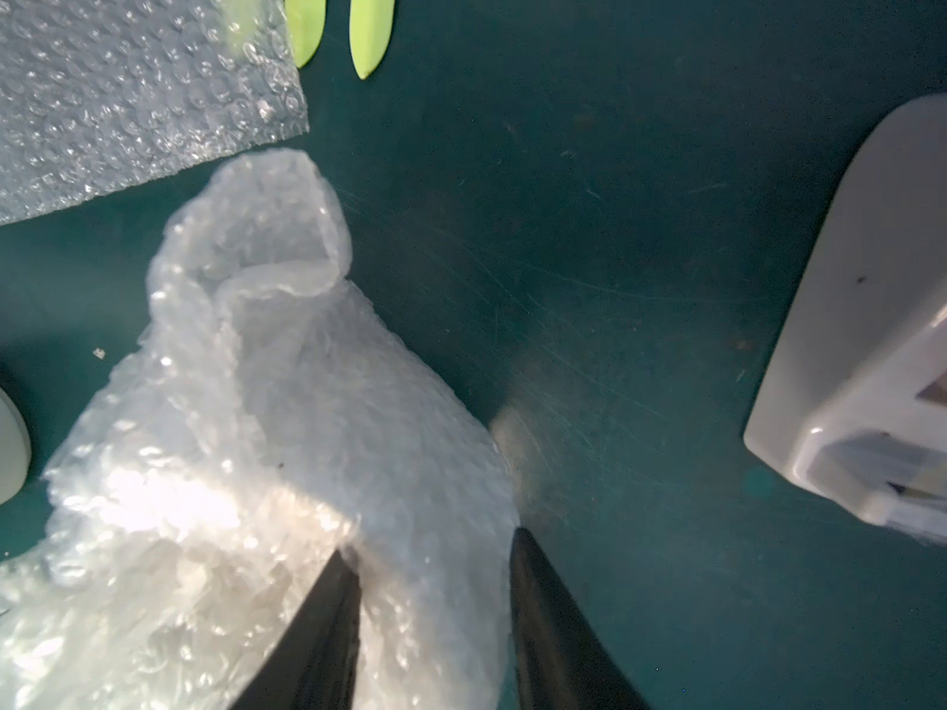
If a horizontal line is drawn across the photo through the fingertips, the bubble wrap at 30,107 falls above it.
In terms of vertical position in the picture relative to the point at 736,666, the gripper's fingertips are further up.
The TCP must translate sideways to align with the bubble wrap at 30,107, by 17.6 centimetres left.
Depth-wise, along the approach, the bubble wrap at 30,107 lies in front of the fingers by 13.6 centimetres.
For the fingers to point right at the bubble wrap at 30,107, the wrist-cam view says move up.
